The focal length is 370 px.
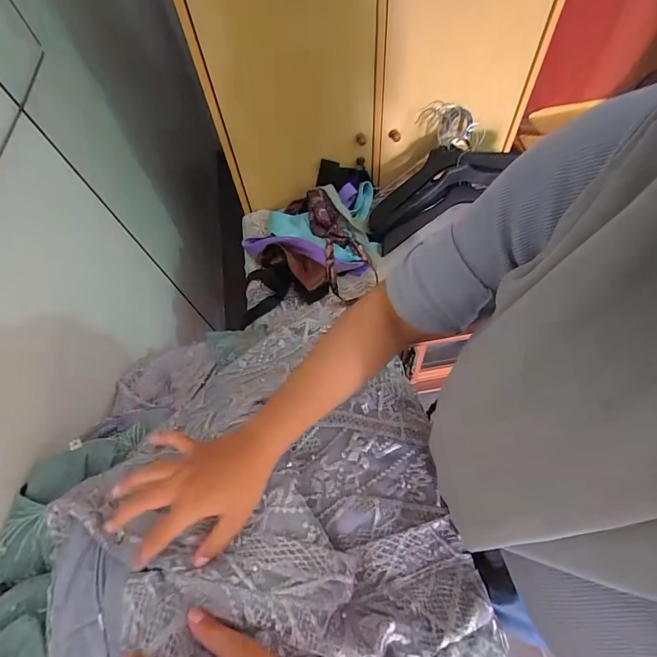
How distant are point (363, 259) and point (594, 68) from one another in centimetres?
76.2

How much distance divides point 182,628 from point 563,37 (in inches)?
47.19

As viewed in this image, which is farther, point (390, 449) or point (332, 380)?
point (390, 449)

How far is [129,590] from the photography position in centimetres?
32.5

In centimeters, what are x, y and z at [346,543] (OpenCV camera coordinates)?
(2.0, 24.2, 41.3)

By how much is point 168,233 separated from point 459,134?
0.874 m

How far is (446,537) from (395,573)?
78 mm

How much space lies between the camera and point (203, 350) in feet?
2.203

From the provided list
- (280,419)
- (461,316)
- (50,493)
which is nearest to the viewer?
(461,316)

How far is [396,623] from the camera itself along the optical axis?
0.374 m

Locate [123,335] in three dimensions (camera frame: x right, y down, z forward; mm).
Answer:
(-464, 16, 831)

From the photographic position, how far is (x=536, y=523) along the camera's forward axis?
20.2cm

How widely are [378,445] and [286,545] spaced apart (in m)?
0.176

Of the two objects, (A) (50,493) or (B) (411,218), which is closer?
(A) (50,493)

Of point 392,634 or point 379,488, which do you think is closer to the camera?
point 392,634

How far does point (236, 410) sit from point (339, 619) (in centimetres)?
23.6

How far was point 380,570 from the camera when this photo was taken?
1.304ft

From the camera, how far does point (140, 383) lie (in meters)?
0.654

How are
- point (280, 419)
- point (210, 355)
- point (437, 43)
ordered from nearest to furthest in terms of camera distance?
point (280, 419) → point (210, 355) → point (437, 43)

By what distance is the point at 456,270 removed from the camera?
1.031 ft

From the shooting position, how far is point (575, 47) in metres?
0.830

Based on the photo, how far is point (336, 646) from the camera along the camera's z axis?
0.331 m

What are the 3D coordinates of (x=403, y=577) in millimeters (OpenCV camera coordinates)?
(83, 276, 407)
